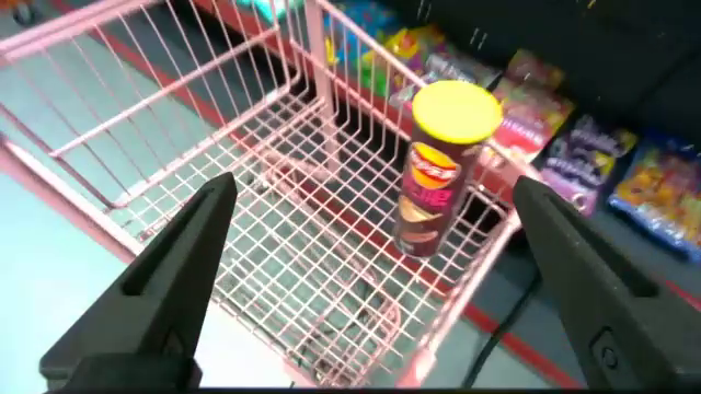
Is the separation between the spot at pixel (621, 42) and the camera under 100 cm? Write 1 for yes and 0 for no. 1
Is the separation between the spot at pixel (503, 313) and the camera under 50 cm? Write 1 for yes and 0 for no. 0
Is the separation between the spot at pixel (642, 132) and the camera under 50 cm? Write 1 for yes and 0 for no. 0
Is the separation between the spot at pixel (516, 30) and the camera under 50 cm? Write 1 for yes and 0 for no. 0
